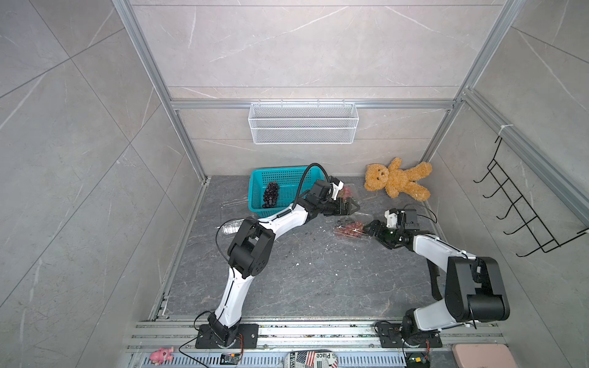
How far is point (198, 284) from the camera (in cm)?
86.8
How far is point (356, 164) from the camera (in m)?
1.204
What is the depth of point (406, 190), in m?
1.111
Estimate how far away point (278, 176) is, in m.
1.145
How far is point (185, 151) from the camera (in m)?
1.093
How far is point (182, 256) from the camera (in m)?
0.953
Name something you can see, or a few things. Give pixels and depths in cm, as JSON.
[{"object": "white wire mesh shelf", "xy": [269, 126], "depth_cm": 90.0}, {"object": "brown teddy bear", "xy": [393, 178], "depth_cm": 112.7}]
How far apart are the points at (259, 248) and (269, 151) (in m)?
0.685
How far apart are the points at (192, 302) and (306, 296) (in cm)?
42.5
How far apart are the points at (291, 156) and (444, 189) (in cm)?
76.0
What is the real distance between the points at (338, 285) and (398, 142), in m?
0.736
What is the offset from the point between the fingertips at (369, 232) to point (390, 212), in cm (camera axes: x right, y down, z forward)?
6.8, -8.9, -5.0
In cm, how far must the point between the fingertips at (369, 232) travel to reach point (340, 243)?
13.2
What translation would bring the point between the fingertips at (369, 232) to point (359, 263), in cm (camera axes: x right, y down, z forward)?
-4.7, 12.3, -1.9
